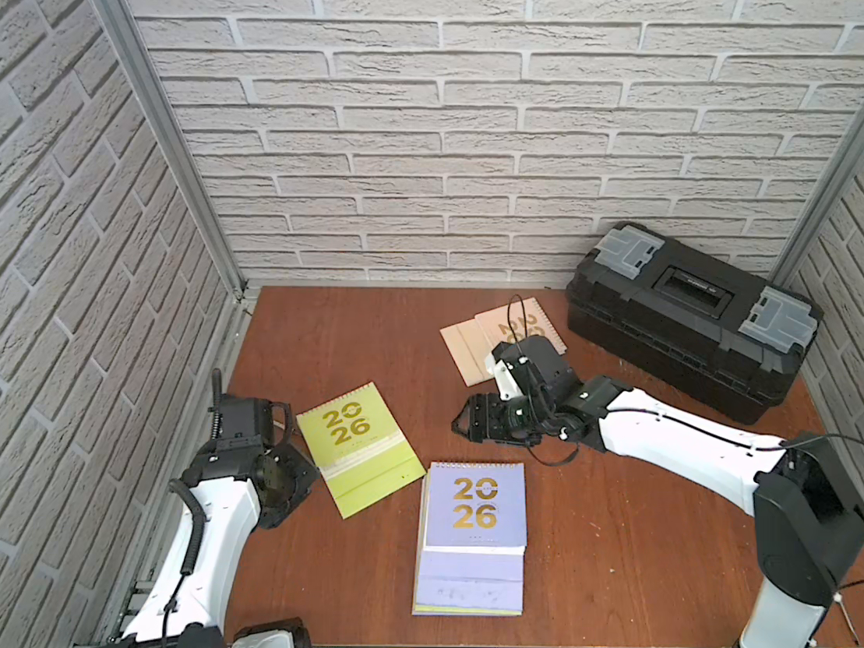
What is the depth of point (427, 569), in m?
0.825
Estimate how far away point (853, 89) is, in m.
0.939
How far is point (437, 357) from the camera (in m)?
1.123
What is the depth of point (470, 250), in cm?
120.5
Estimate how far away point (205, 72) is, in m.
0.919
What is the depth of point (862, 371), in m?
0.995
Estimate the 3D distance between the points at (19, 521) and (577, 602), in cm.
73.6
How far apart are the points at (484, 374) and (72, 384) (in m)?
0.649
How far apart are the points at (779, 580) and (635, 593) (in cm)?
37.1
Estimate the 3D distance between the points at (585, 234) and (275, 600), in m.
0.872
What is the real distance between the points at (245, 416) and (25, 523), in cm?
31.0
